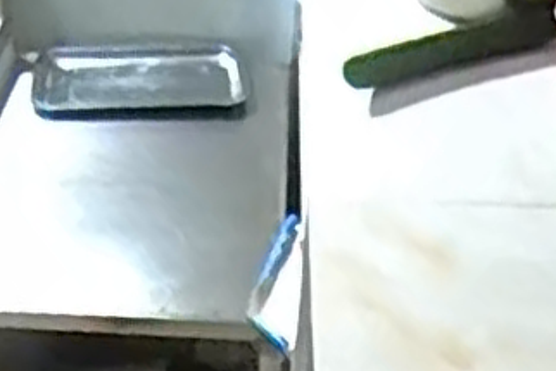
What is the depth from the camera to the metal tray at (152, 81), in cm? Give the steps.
Edges: (31, 85), (247, 80)
True size across the view ≈ 31.3 cm
Apparent size = √((247 - 31)² + (85 - 80)²) = 216 px
Focal length ≈ 1080 px
Depth = focal length × true size / apparent size = 1080 × 31.3 / 216 = 156.5 cm
